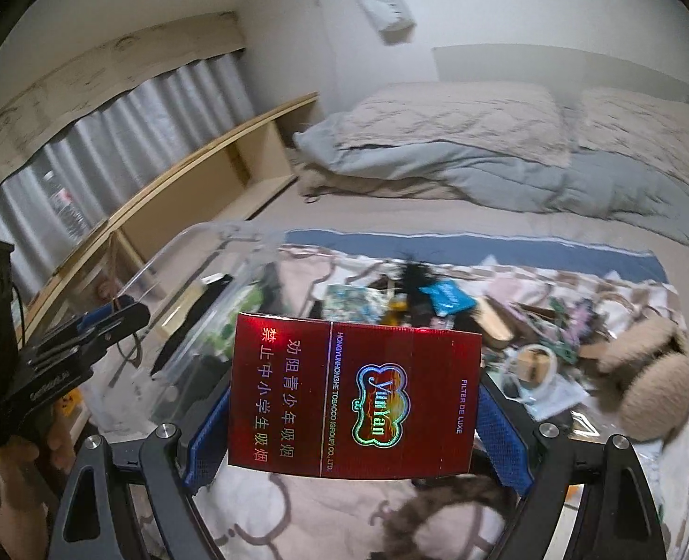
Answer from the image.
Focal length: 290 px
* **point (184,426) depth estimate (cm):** 7.1
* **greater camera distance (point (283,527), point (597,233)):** point (597,233)
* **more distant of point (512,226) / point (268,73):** point (268,73)
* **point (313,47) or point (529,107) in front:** point (529,107)
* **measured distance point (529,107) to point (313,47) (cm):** 71.6
